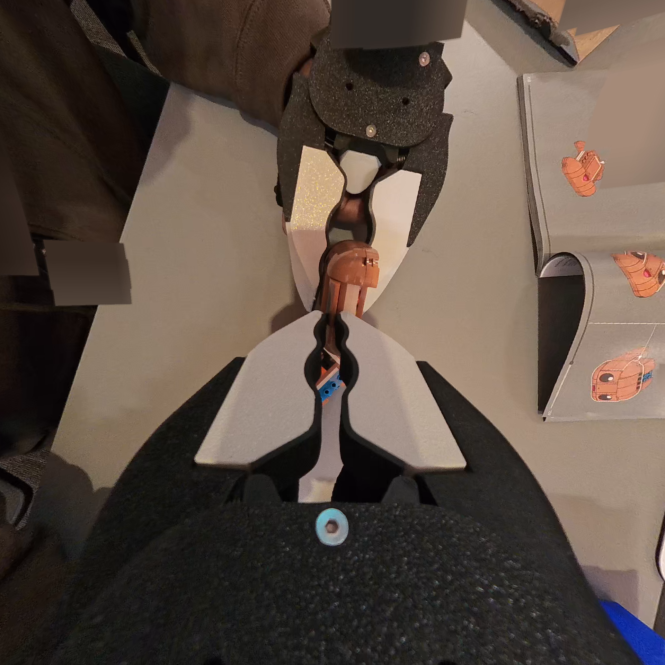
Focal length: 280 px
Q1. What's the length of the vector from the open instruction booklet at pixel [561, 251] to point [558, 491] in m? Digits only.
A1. 0.215

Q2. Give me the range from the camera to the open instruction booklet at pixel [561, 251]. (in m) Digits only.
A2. 0.233

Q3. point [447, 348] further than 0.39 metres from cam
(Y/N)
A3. N.

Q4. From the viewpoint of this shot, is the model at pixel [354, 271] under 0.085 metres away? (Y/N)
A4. N.

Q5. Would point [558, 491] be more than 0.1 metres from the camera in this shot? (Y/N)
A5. Y.

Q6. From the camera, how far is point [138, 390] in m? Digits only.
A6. 0.254

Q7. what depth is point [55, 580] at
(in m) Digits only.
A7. 0.221

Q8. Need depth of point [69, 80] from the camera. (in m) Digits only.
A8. 0.213

